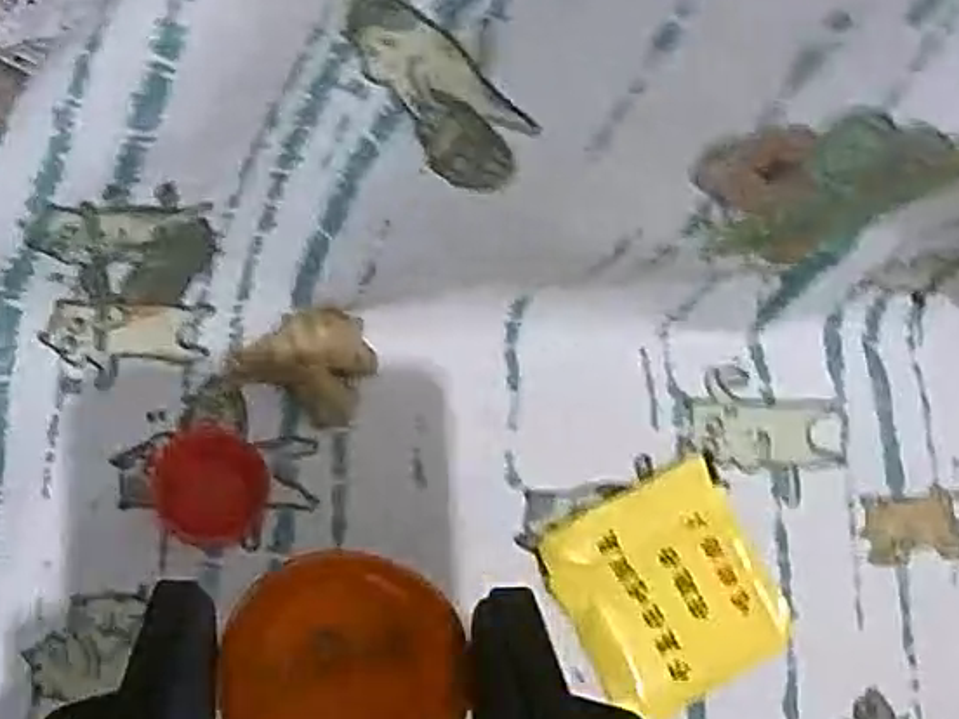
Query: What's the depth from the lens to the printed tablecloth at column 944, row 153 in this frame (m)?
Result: Around 0.201 metres.
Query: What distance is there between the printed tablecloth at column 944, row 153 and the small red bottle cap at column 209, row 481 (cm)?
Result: About 19.3 centimetres.
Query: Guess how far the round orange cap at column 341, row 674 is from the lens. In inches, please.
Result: Around 4.7 inches.
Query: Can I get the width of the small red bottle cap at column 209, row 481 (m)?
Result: About 0.031 metres across.
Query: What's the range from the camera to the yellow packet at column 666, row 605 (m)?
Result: The camera is 0.264 metres from the yellow packet at column 666, row 605.
